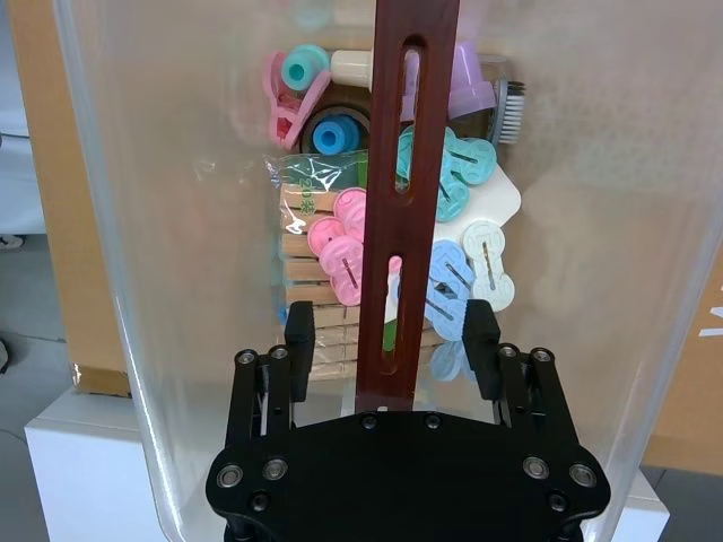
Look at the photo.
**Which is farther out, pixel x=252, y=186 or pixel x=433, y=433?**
pixel x=252, y=186

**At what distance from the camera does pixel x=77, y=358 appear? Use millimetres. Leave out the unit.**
356

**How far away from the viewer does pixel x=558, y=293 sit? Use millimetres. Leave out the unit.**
305

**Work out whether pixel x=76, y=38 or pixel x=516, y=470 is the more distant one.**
pixel x=76, y=38

